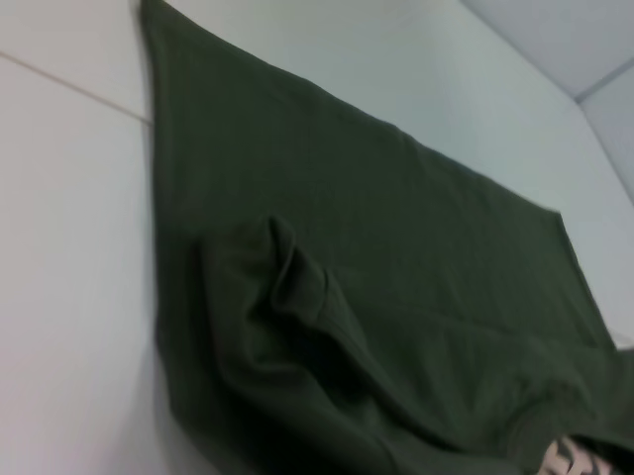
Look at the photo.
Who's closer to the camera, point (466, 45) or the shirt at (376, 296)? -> the shirt at (376, 296)
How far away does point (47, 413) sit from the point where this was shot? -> 218 millimeters
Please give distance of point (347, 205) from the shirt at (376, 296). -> 70 millimeters
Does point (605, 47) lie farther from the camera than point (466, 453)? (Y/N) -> Y
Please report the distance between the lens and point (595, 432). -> 468 millimeters
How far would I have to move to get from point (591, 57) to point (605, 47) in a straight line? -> 26 millimeters
